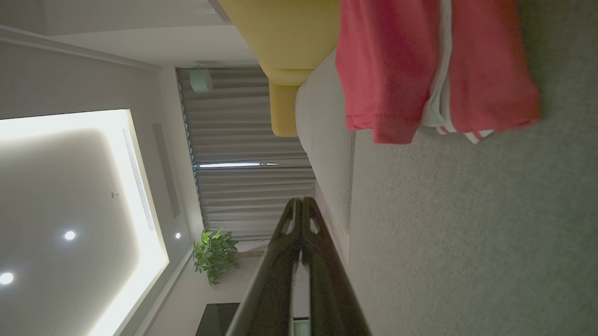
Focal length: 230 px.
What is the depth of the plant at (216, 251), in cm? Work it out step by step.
Physical size ≈ 69.5 cm
Edges: (195, 269), (232, 239)
Apparent size = √((232 - 195)² + (269 - 239)²) = 48 px
Distance = focal length × physical size / apparent size = 230 × 69.5 / 48 = 333.0 cm
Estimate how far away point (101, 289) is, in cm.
236.4
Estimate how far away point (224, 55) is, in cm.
249.7
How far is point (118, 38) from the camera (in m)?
1.678
